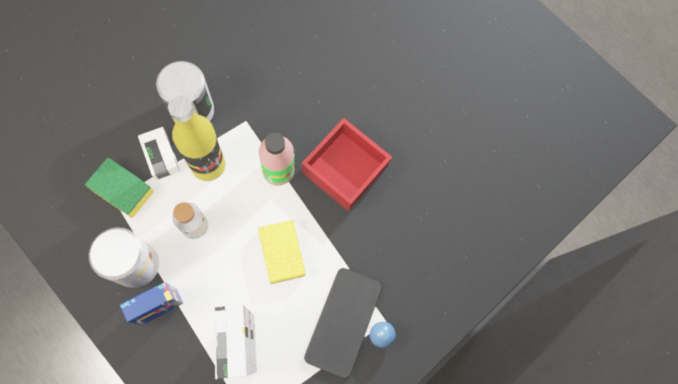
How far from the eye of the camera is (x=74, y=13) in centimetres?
100.2

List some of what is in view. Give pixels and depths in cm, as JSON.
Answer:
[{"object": "box", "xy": [151, 303], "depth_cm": 78.8}, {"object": "sponge", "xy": [281, 252], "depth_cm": 87.8}, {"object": "ball", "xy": [382, 334], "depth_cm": 84.0}, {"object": "bottle", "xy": [196, 140], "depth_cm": 78.0}]

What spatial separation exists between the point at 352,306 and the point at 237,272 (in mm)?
192

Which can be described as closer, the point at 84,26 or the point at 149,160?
the point at 149,160

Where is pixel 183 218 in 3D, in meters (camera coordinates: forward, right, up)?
(0.815, -0.230, -0.039)

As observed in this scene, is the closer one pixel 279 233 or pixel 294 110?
pixel 279 233

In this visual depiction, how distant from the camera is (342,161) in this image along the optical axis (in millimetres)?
953

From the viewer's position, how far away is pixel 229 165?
0.940 metres

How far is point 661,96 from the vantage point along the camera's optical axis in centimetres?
197.4

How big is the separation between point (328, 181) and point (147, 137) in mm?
310

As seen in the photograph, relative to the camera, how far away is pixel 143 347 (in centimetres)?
84.8

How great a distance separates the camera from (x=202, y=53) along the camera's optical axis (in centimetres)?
99.7

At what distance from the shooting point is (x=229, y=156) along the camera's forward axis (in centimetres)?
94.4

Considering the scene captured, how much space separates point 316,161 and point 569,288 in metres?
0.738

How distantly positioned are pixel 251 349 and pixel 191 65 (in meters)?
0.444

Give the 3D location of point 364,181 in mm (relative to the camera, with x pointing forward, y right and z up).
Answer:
(946, 44, 19)

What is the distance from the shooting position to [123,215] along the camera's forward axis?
90.4 centimetres

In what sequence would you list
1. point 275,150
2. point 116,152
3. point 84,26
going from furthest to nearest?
point 84,26
point 116,152
point 275,150
